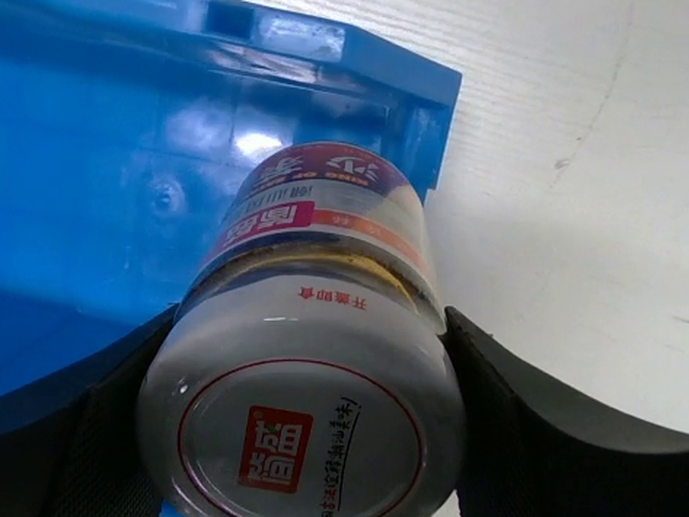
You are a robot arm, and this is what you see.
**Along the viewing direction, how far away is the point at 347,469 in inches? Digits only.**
4.0

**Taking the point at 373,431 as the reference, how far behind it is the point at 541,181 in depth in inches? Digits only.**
6.2

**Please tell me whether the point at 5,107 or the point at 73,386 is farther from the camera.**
point at 5,107

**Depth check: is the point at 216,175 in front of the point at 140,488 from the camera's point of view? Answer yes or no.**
No

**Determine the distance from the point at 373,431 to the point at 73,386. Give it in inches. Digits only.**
2.0

